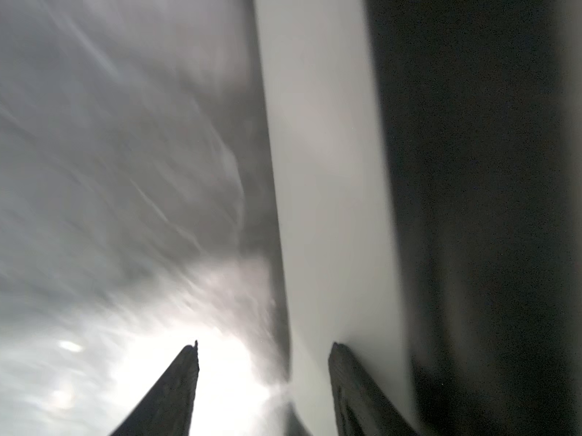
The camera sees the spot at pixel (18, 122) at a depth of 9.1 cm.
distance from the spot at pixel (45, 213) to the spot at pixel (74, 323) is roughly 4.9 cm
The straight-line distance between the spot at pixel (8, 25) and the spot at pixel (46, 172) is 5.6 cm.
